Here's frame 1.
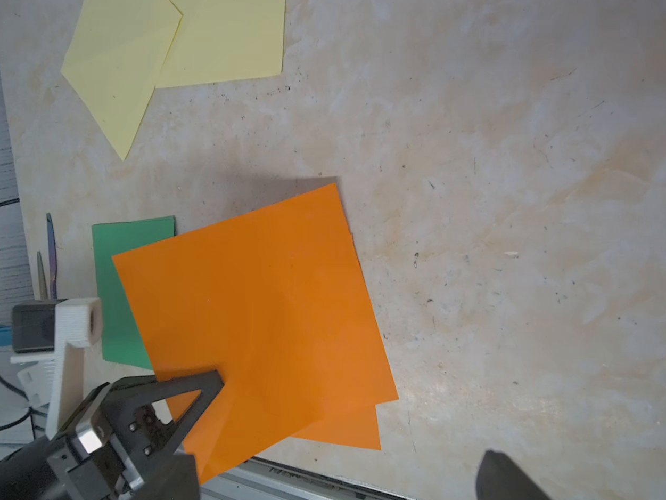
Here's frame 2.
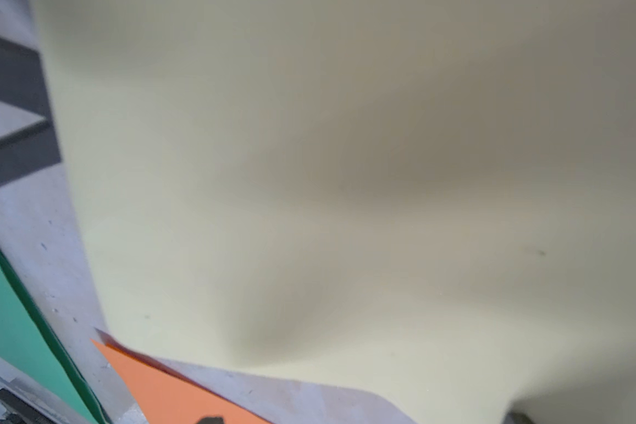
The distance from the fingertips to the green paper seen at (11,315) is 0.285 m.
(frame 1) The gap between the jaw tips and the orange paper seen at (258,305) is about 0.210 m.
